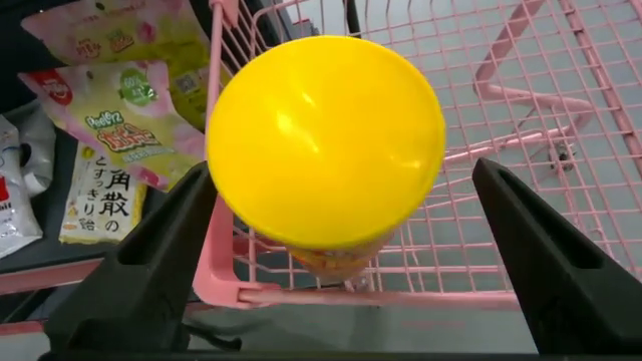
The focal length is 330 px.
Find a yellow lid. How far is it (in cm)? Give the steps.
Position in the image: (326, 126)
Opposite edges: (221, 95), (430, 187)
Span in pixels = sqrt((430 - 221)^2 + (187 - 95)^2) = 228 px
Real span: about 6.5 cm
Distance = focal length * real span / span in pixels = 330 * 6.5 / 228 = 9.4 cm
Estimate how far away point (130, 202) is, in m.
0.45
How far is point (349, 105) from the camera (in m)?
0.09
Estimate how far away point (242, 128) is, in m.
0.09
